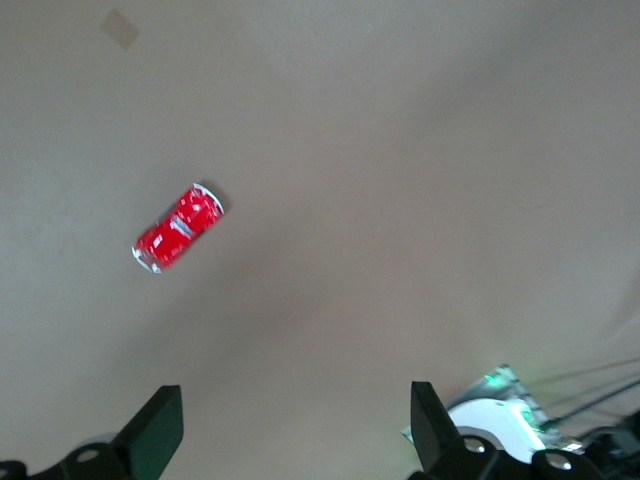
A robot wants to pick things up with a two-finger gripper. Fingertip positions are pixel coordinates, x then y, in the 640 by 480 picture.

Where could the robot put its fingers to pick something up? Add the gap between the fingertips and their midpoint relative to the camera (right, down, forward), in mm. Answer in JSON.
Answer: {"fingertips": [[154, 210], [196, 248]], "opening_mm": 63, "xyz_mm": [-168, -17, 442]}

